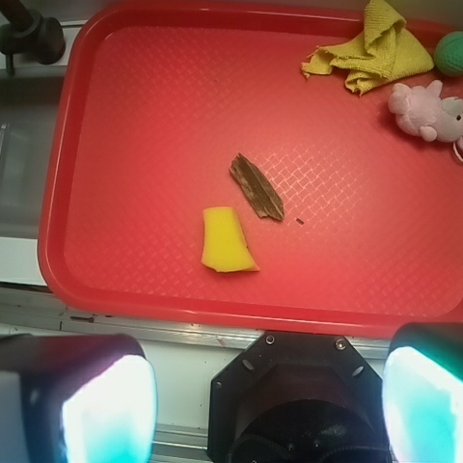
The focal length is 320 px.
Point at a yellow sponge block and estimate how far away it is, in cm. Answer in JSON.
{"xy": [226, 241], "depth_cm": 25.7}
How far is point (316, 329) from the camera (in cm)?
26.7
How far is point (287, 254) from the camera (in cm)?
28.5
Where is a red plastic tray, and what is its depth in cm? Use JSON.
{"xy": [382, 289], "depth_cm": 28.0}
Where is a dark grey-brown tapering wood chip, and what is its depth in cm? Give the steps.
Position in the image: (257, 186)
Opposite edges: (234, 158), (279, 221)
Span in pixels = √((279 − 234)² + (221 − 158)²) = 77 px
Real span ≈ 6.7 cm
Depth = focal length × real span ÷ span in pixels = 320 × 6.7 ÷ 77 = 27.8 cm
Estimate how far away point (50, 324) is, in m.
0.283
